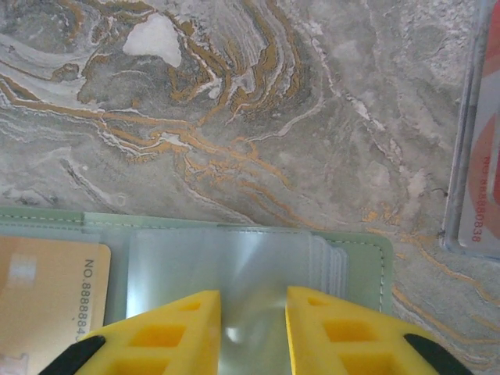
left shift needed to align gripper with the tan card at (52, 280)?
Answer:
yes
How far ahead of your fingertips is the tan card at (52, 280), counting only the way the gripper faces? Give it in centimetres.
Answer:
Ignoring sideways offset, the tan card at (52, 280) is ahead of the fingertips along the approach axis by 1.0 centimetres.
